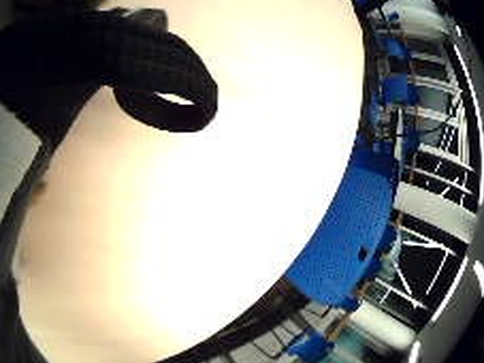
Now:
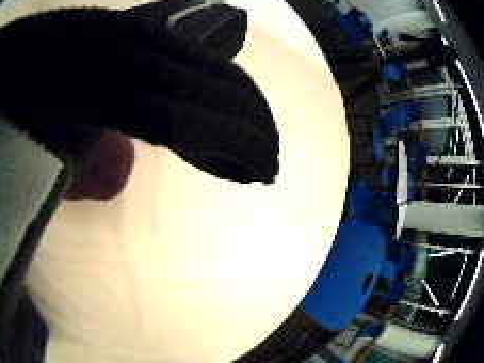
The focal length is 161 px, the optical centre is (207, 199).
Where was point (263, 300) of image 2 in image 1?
[236, 229]
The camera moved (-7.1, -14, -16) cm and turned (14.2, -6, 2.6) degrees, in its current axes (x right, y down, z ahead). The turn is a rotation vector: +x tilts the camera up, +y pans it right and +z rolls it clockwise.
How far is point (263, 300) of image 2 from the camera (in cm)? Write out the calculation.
Same point in image 1: (236, 229)
Lens distortion: too large to triangulate
Depth by eye ≈ 25.5 cm
